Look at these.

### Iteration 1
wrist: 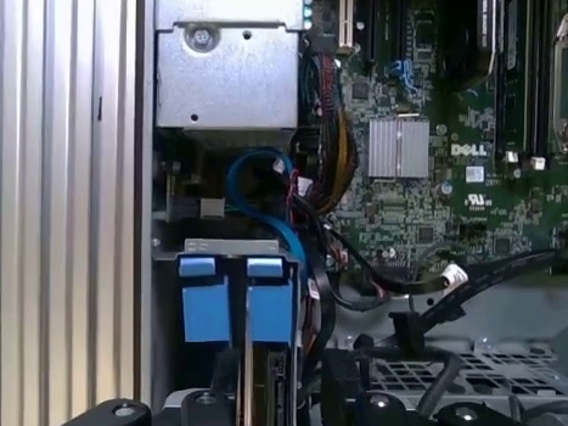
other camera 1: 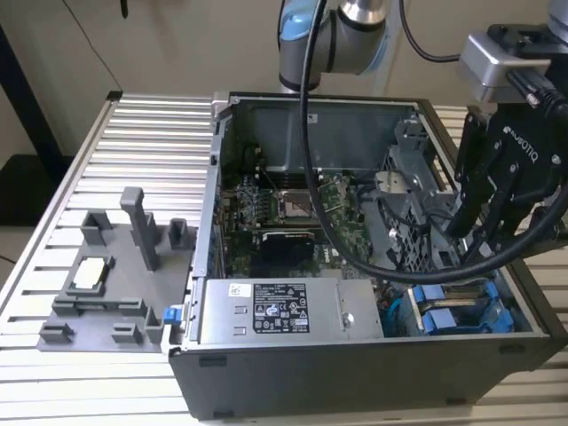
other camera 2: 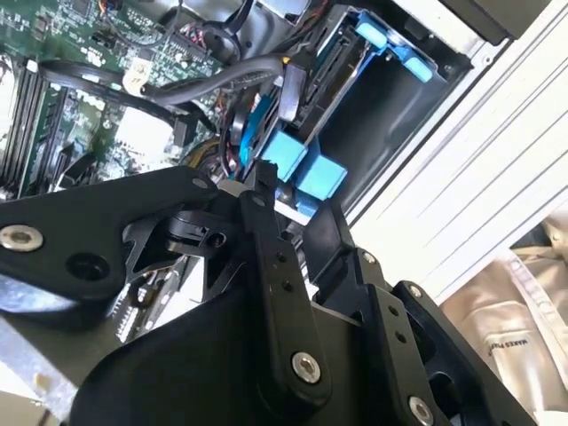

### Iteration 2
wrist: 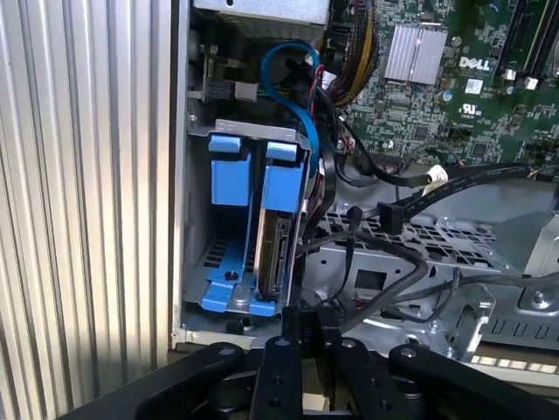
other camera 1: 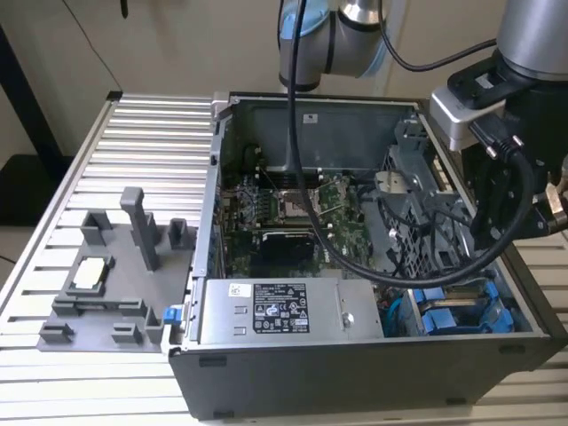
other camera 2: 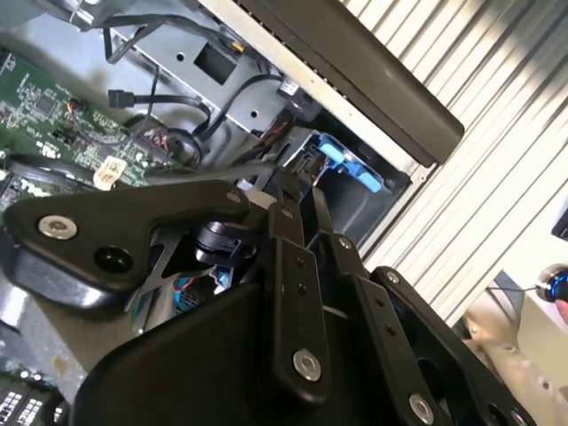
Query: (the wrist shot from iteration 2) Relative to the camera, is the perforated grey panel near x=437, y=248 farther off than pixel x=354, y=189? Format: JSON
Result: {"value": false}
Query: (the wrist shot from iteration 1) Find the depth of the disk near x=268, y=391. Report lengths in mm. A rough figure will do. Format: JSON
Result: {"value_mm": 231}
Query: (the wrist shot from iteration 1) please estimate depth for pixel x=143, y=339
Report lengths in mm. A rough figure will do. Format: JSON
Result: {"value_mm": 211}
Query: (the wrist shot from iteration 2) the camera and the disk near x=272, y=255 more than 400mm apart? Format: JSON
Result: {"value": false}
